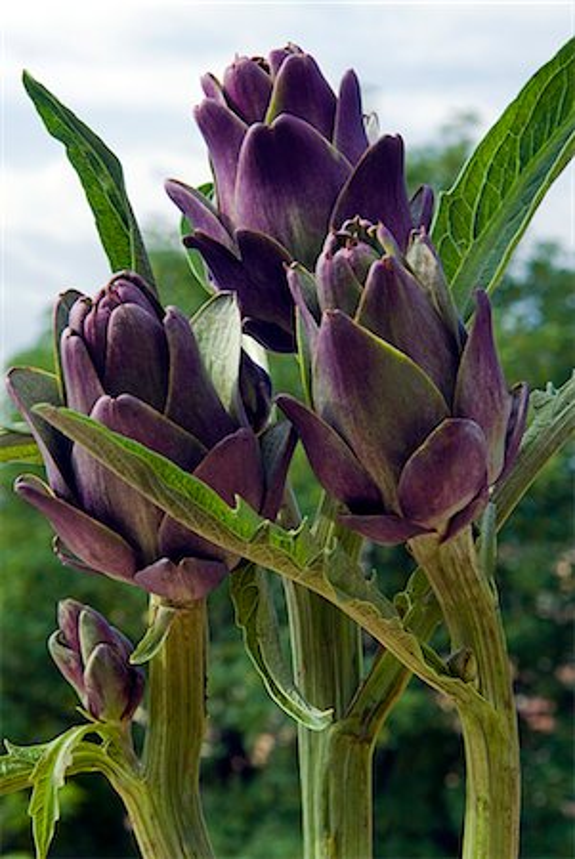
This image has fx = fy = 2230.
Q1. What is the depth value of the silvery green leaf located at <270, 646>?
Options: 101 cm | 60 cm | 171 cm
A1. 60 cm

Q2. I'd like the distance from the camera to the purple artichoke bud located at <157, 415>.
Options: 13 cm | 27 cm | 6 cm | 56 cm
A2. 56 cm

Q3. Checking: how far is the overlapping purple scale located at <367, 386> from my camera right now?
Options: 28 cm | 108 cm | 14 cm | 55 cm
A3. 55 cm

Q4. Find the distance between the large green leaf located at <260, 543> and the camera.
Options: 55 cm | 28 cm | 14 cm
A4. 55 cm

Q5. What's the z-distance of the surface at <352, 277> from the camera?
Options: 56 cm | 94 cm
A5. 56 cm

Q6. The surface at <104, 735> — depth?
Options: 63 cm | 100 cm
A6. 63 cm

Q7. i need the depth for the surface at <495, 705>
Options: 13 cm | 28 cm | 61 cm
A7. 61 cm

